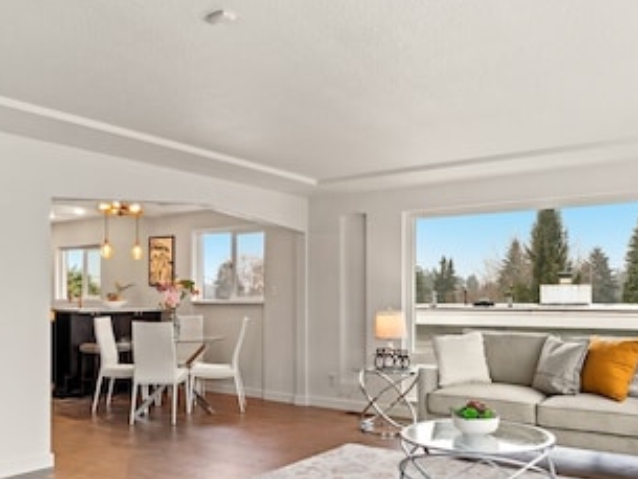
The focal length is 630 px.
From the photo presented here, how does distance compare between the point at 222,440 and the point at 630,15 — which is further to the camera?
the point at 222,440

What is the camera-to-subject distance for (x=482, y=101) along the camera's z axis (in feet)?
12.5

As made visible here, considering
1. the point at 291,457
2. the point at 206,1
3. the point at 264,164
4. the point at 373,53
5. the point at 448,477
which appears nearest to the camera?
the point at 206,1

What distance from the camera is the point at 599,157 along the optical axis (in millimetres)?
5022

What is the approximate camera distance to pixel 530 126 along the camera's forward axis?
171 inches

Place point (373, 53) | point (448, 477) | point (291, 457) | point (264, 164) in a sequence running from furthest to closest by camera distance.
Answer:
1. point (264, 164)
2. point (291, 457)
3. point (448, 477)
4. point (373, 53)

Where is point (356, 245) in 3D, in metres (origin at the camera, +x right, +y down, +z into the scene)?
(0.42, 0.09, 6.84)

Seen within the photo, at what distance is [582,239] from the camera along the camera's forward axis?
18.5ft

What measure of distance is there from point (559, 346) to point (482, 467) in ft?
3.87

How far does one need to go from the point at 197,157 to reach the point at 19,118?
1398mm

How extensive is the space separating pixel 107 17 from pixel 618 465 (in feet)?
13.8

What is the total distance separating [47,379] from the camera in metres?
4.45

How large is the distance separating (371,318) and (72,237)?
5.10m

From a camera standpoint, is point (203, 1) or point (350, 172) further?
point (350, 172)

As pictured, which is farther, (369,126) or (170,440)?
(170,440)

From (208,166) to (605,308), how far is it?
3692mm

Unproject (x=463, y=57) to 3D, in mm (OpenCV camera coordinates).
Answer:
(715, -879, 3157)

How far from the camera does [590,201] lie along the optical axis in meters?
5.41

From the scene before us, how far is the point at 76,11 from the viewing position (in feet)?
8.80

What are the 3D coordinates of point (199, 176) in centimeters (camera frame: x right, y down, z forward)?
(-105, -54, 573)

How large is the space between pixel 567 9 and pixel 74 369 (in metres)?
6.89

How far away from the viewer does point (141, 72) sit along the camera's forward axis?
132 inches

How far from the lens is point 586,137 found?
15.0 feet
